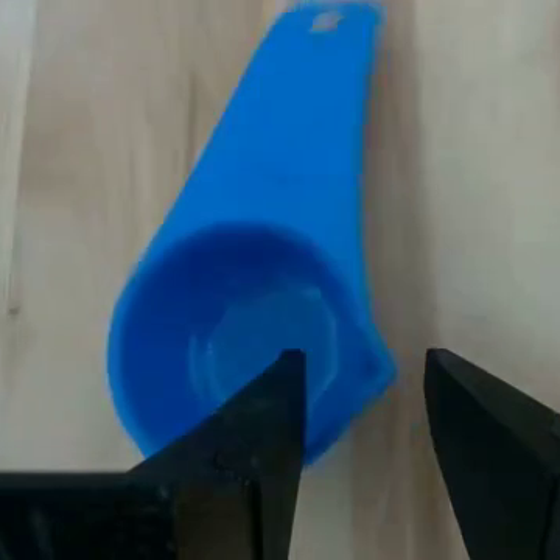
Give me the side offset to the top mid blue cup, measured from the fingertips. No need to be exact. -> left: 0.03 m
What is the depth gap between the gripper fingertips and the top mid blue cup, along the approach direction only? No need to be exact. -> 0.03 m
